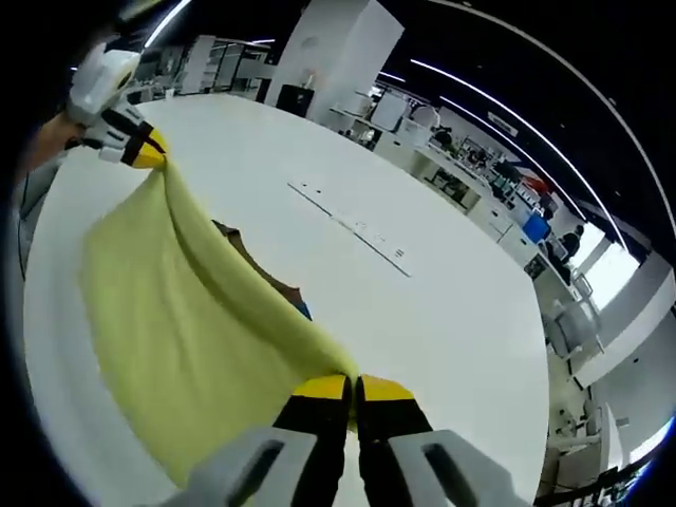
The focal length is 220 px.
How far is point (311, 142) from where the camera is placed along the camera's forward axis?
66.9 cm

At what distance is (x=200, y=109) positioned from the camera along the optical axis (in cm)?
65.1

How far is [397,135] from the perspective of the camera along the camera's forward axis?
1.914m

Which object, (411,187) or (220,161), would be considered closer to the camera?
(220,161)

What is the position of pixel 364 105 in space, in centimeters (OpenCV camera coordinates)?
(17.1, -183.2, 195.3)

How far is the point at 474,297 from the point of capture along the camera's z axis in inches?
15.69

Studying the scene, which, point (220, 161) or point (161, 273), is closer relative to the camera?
point (161, 273)

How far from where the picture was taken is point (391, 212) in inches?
19.33

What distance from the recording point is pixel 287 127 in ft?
2.424

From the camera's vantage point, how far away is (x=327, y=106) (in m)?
2.109

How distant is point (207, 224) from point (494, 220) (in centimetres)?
224.0

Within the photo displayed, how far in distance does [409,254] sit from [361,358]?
0.780 ft

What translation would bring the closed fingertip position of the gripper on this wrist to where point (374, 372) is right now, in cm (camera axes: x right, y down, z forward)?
(1.5, 5.0, 8.7)

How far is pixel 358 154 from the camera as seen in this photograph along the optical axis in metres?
0.759

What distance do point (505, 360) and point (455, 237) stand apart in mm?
368

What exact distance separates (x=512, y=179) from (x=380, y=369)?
5972mm

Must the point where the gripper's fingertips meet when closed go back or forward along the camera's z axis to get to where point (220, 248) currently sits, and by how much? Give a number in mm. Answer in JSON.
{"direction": "forward", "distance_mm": 24}

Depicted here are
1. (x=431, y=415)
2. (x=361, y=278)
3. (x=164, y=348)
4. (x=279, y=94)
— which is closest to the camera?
(x=164, y=348)

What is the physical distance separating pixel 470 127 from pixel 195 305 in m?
7.265

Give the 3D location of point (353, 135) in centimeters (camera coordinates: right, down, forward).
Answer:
(5.2, -180.3, 257.1)

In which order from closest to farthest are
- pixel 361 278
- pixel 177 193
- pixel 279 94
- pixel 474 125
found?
pixel 177 193, pixel 361 278, pixel 279 94, pixel 474 125

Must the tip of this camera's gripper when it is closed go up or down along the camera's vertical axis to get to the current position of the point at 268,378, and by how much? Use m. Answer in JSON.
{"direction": "down", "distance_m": 0.023}

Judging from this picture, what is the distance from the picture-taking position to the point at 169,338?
13.0 cm

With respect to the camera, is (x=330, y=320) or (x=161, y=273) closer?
(x=161, y=273)

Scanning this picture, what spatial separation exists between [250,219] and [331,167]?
34.0cm

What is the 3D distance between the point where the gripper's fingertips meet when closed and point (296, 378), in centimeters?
5.2

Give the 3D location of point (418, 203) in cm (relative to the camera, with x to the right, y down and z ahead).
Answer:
(20.8, -20.4, 62.5)
